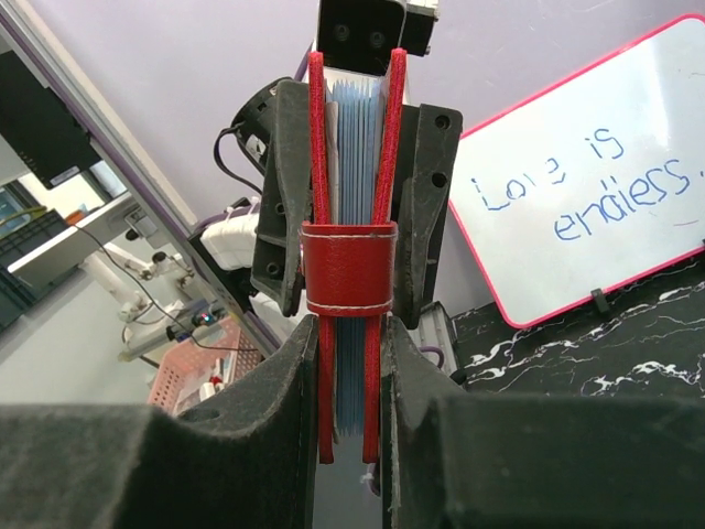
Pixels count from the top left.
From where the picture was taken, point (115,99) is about 73 centimetres away.
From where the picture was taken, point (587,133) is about 65 centimetres away.
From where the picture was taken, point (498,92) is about 68 centimetres away.
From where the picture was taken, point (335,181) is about 13 centimetres away.
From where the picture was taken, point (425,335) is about 80 centimetres away.
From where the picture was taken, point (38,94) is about 76 centimetres away.
